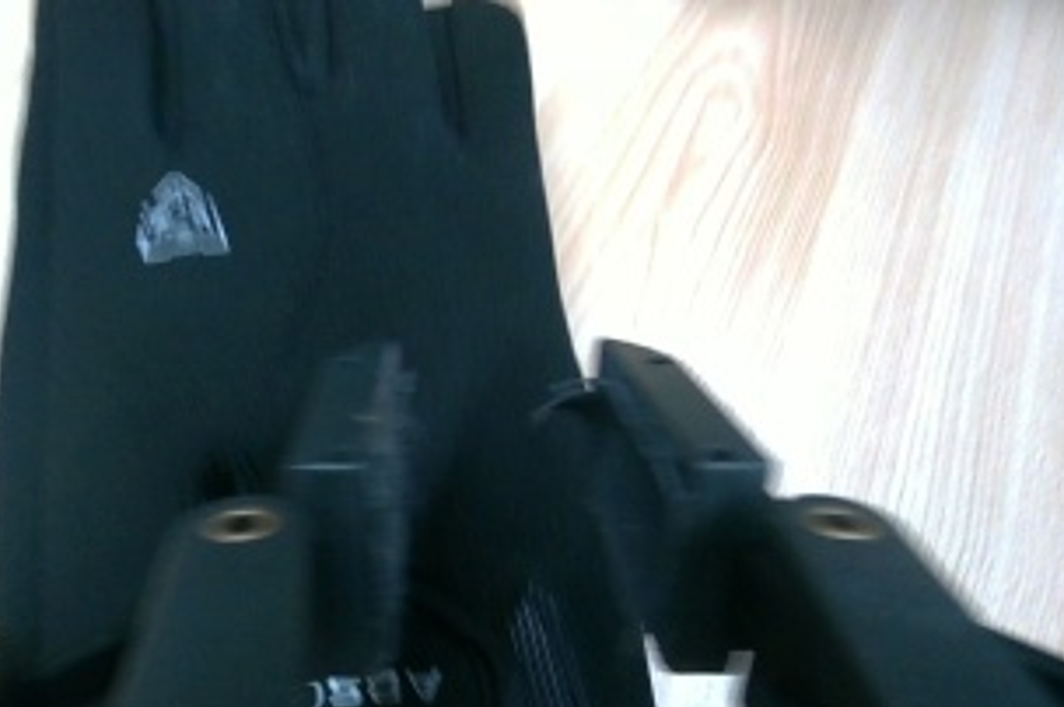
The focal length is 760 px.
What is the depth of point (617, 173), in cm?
18.4
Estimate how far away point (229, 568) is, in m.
0.069
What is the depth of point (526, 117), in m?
0.179
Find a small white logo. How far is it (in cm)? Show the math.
Pixel: (180, 232)
Endpoints: (141, 221), (214, 211)
Apparent span = sqrt((214 - 141)^2 + (221 - 211)^2) = 74 px
Real span ≈ 1.5 cm
Depth = focal length * real span / apparent span = 760 * 1.5 / 74 = 15.4 cm
